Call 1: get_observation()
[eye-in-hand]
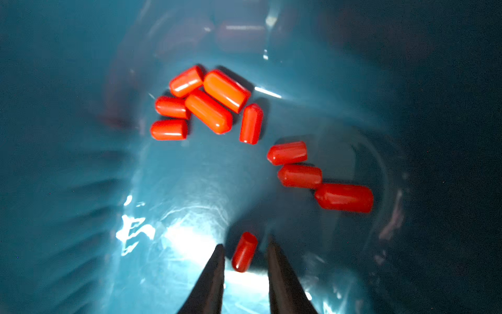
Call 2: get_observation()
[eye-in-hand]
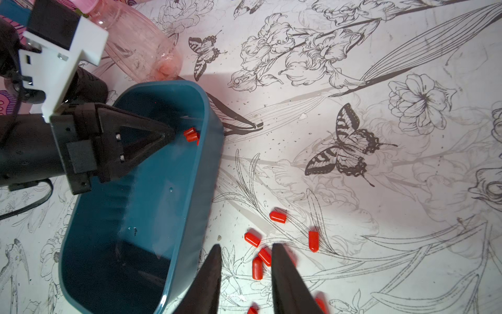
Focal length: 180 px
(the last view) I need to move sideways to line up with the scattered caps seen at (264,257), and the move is 1.9 centimeters right.
